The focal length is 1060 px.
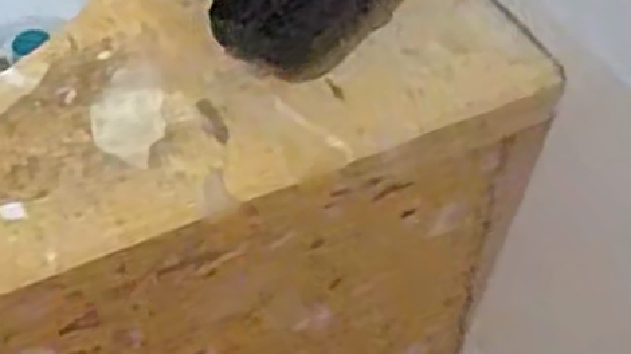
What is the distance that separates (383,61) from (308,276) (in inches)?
4.89

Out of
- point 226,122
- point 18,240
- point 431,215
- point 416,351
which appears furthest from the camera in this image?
point 416,351

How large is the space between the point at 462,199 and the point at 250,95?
0.144 meters

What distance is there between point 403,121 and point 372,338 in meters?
0.205

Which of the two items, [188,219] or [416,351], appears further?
[416,351]

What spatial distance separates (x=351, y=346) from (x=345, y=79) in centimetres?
20.4

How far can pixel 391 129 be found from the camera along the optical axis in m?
0.456

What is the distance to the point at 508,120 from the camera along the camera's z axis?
47.6cm

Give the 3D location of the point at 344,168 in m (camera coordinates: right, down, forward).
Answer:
(0.012, -0.004, 0.448)

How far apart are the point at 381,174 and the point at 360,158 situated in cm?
2.0

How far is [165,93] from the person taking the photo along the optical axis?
46.5 cm

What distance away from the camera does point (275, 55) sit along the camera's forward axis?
482 mm

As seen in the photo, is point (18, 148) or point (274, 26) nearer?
point (18, 148)

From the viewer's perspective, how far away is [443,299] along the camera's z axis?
629 mm

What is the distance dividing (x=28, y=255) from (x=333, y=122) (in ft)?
0.461

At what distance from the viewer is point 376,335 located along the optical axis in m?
0.625

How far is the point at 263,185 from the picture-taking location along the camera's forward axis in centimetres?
43.4

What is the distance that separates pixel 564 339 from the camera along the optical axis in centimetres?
100.4

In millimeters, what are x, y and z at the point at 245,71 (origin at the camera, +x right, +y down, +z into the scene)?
(-32, -48, 476)

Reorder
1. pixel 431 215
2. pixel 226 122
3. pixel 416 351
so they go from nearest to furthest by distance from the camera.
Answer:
pixel 226 122 < pixel 431 215 < pixel 416 351

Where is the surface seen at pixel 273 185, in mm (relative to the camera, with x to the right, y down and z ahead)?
(-18, 4, 435)

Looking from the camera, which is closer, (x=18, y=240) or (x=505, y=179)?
(x=18, y=240)

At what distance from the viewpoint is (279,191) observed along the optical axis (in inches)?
17.24
